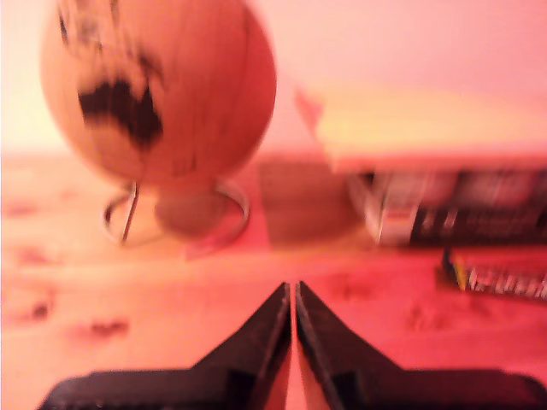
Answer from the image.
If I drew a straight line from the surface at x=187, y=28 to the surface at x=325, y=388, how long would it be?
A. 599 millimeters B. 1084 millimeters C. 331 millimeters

C. 331 millimeters

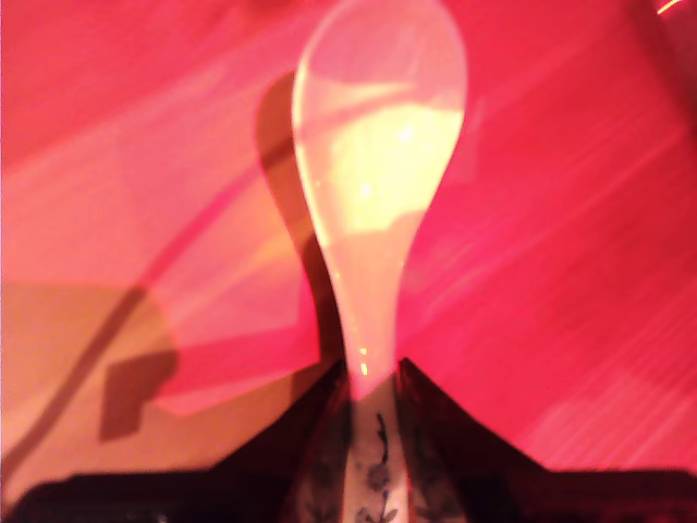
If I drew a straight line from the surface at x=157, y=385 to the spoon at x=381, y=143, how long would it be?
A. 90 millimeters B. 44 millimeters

A. 90 millimeters

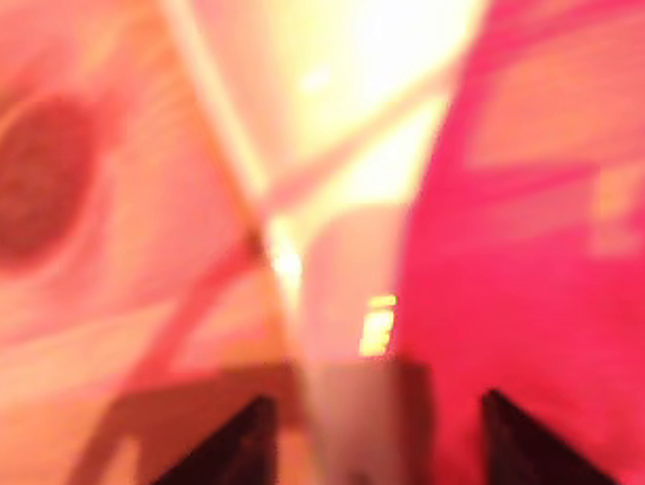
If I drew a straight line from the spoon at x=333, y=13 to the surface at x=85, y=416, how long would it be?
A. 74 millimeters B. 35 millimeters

A. 74 millimeters

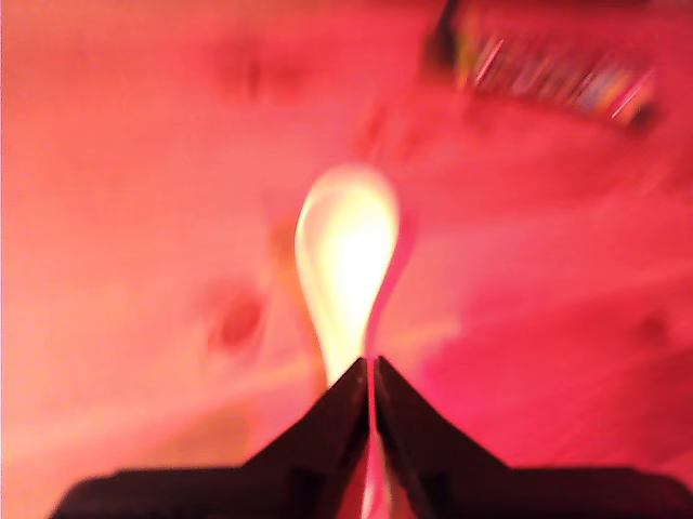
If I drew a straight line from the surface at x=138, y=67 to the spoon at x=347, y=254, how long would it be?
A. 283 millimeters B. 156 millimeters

B. 156 millimeters

